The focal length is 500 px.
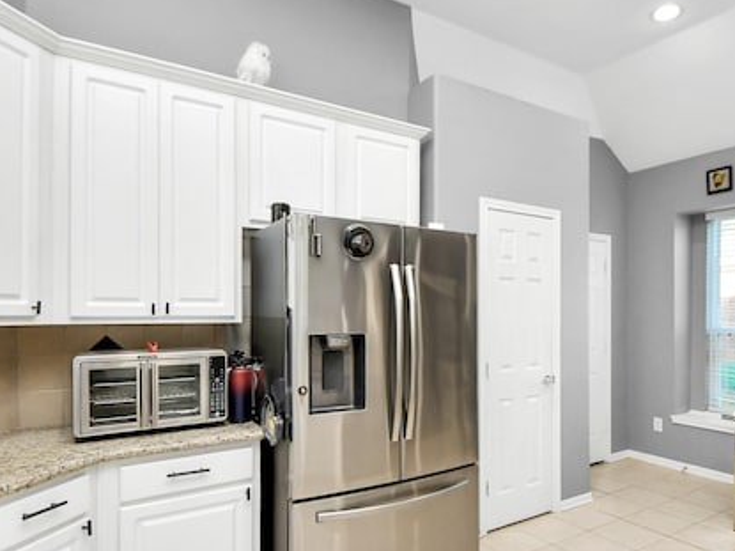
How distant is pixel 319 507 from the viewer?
6.74 ft

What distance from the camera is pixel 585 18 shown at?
3.46 m

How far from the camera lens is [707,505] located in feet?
11.0

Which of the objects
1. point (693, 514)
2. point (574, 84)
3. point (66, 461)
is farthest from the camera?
point (574, 84)

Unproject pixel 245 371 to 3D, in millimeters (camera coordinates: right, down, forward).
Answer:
(-557, 457, 2426)

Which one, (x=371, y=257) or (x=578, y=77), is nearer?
(x=371, y=257)

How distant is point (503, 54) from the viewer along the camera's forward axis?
3.86 meters

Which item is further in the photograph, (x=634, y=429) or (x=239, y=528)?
(x=634, y=429)

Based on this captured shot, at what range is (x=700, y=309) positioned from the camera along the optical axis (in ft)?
14.3

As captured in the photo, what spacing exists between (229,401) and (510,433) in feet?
6.31

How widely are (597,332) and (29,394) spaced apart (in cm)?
435

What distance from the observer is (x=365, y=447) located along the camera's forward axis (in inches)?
84.3

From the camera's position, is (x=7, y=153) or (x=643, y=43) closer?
(x=7, y=153)

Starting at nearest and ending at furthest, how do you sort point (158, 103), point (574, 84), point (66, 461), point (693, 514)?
point (66, 461)
point (158, 103)
point (693, 514)
point (574, 84)

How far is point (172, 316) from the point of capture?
239cm

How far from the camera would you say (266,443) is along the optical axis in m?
2.34

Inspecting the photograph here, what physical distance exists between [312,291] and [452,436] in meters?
0.97

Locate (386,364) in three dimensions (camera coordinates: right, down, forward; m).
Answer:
(0.10, 0.40, 2.20)

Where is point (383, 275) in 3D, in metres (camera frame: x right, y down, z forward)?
(0.08, 0.01, 2.21)

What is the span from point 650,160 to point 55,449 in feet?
16.4

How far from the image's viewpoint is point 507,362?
3.32 m

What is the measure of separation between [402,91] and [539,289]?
1.67 metres

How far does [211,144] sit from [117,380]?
113 cm
